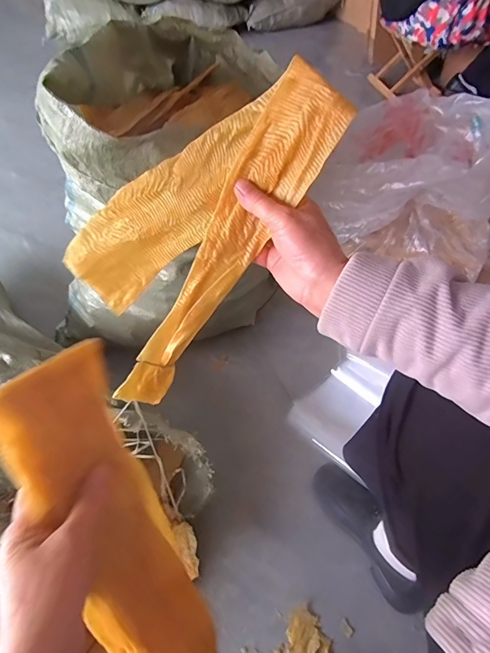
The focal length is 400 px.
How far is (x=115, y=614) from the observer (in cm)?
31.3

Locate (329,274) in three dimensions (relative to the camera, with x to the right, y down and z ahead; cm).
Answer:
(6.9, -4.3, 32.7)

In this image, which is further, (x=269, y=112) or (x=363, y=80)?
(x=363, y=80)

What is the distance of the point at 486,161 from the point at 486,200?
2.82 inches

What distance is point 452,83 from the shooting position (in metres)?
1.711

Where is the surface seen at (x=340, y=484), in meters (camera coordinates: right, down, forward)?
(0.172, 0.286, 0.720)

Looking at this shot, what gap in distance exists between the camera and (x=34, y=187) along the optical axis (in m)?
1.277

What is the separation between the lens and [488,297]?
302 mm

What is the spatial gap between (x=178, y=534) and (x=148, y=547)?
30.3 centimetres

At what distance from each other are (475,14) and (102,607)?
1966mm

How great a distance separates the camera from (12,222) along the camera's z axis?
1189 mm

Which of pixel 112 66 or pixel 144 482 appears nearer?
pixel 144 482

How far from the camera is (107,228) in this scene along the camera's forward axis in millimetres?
381

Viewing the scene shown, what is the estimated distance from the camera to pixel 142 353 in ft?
1.352

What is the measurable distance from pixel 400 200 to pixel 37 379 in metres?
0.691

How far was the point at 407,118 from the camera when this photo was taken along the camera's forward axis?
2.858 feet

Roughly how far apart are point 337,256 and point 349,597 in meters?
0.612

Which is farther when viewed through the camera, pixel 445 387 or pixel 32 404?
pixel 445 387

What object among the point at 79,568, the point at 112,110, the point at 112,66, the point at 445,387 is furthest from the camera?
the point at 112,110

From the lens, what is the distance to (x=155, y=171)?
373mm

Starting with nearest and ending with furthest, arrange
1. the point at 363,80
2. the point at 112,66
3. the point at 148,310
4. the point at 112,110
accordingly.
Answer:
the point at 112,66, the point at 112,110, the point at 148,310, the point at 363,80

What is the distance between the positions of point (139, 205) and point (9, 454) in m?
0.237

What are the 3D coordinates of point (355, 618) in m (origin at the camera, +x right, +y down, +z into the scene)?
(0.178, 0.469, 0.640)
